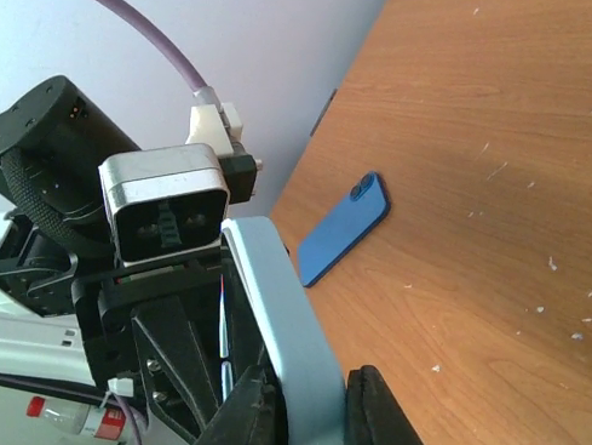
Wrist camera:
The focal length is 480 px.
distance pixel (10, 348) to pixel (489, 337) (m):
0.406
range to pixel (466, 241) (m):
0.382
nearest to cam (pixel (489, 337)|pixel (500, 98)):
pixel (489, 337)
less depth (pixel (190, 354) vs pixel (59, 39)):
pixel (190, 354)
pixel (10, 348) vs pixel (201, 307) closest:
pixel (201, 307)
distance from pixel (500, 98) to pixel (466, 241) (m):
0.136
